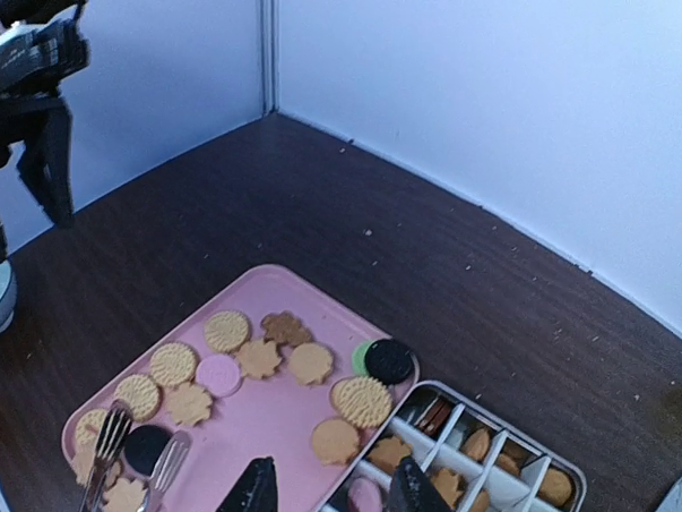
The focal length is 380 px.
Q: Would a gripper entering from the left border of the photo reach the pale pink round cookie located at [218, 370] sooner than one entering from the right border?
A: Yes
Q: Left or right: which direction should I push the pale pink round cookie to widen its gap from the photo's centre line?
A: Left
